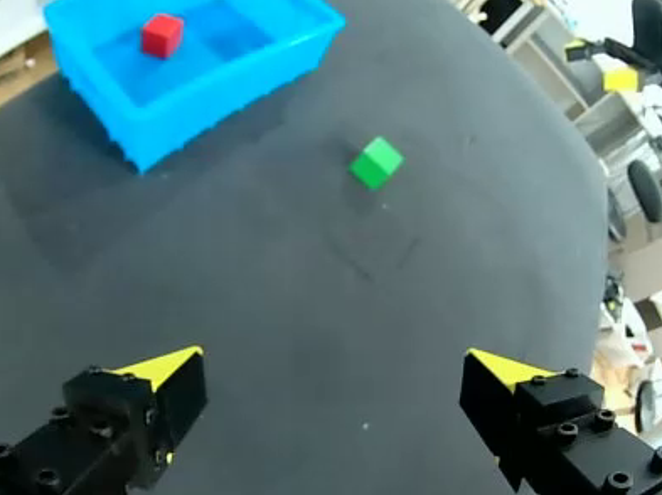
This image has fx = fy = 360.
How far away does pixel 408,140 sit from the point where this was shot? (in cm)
36.3

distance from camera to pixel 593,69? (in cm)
193.7

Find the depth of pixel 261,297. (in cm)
24.0

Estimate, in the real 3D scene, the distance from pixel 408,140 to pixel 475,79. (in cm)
26.0

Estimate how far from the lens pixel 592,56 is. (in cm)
31.4

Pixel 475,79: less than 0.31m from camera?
no

